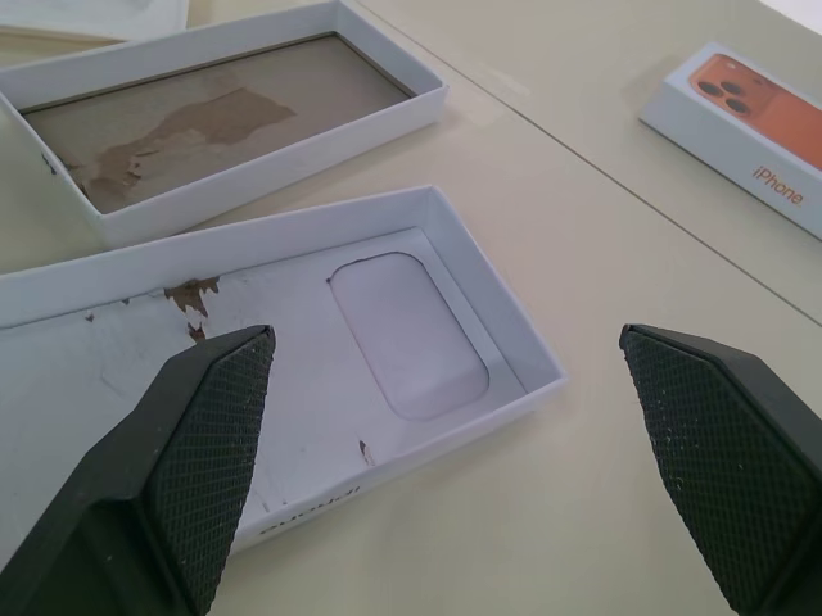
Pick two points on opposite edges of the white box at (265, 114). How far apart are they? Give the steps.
True size: about 20.7 cm
Opposite edges: (33, 164), (437, 77)
Size in the image = sqrt((437 - 33)^2 + (164 - 77)^2) = 413 px
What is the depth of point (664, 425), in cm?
8.7
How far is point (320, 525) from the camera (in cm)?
15.7
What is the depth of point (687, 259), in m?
0.268
